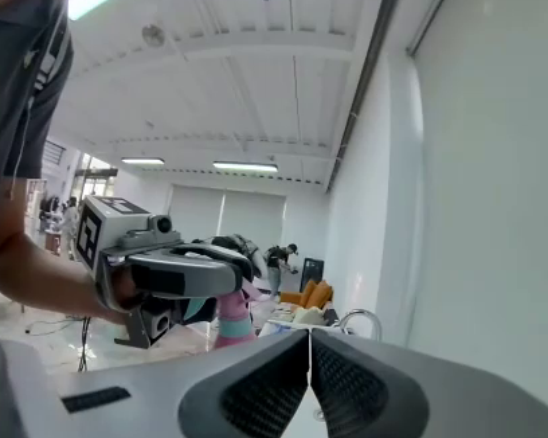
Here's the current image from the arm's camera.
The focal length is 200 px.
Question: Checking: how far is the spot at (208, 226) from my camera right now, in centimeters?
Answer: 460.1 centimeters

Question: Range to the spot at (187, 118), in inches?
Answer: 114.3 inches

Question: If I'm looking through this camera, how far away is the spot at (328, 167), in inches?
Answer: 132.8 inches

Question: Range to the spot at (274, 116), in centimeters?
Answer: 256.6 centimeters

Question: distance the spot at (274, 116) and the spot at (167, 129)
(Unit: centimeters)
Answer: 195.3 centimeters

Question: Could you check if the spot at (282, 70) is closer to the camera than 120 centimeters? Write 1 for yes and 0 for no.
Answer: 0

